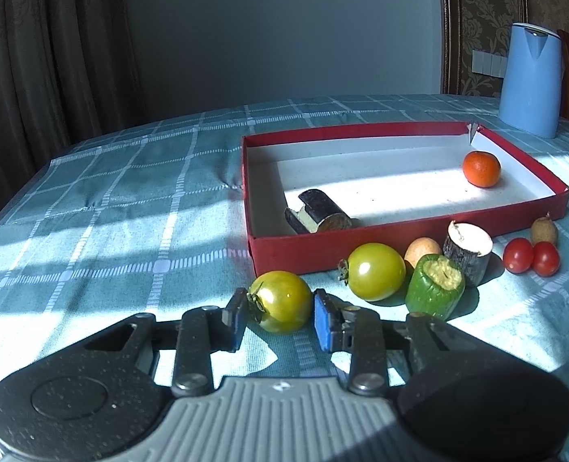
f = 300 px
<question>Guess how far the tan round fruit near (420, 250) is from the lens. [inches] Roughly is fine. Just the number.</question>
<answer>7</answer>
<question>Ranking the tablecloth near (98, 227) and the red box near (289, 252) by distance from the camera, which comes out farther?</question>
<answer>tablecloth</answer>
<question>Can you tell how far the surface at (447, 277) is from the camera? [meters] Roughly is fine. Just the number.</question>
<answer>0.15</answer>
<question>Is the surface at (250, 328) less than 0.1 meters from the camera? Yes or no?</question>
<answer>No</answer>
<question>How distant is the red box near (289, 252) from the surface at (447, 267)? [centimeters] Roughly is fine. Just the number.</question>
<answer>9</answer>
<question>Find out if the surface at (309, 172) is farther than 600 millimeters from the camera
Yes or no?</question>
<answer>No</answer>
